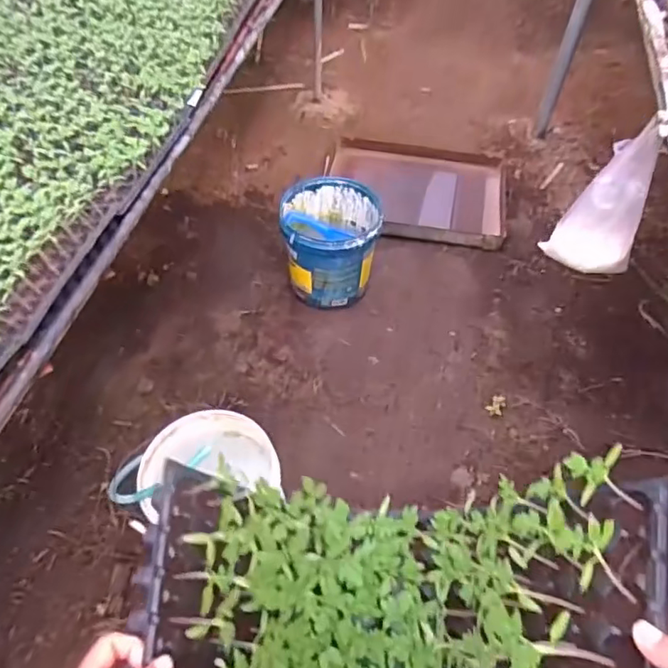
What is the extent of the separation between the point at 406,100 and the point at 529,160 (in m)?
0.63

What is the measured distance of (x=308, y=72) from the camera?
2.54 m

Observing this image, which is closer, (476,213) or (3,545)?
(3,545)

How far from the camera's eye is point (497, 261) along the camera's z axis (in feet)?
6.46

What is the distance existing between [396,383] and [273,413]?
0.39 m

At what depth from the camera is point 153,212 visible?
2036 mm

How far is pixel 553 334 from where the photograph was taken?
1779 millimetres

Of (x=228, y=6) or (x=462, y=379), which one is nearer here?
(x=228, y=6)

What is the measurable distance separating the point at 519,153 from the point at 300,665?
218.0 cm

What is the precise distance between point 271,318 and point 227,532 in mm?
1376

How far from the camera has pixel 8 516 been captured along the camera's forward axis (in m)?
1.44

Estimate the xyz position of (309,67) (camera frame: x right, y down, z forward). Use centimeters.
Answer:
(-11.2, -122.1, 255.7)

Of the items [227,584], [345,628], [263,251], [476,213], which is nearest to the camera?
[227,584]

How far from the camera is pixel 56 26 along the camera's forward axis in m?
1.19

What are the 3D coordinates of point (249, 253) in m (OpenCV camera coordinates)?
(-0.304, -0.289, 2.000)

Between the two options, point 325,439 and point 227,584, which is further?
point 325,439

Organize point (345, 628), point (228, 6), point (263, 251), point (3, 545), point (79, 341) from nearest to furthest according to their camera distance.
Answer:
point (345, 628) < point (228, 6) < point (3, 545) < point (79, 341) < point (263, 251)

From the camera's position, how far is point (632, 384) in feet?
5.79

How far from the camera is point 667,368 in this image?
5.647ft

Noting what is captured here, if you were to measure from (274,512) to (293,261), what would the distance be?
1228 mm

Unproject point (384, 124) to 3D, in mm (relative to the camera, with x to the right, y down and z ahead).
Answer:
(214, -895, 2382)

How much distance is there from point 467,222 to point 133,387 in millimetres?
1441

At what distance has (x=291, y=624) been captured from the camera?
0.51m
